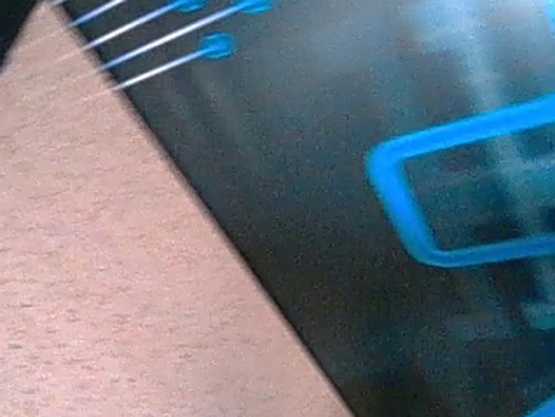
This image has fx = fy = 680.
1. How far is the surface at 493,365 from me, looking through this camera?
Roughly 63.5 cm.
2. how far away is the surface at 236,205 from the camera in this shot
The surface at 236,205 sits about 55.8 cm away.
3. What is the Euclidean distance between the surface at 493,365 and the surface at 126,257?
Around 35.9 cm.
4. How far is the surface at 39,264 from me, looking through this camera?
Maybe 39.5 cm.
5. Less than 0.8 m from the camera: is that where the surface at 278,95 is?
yep
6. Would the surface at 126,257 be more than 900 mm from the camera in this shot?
nope
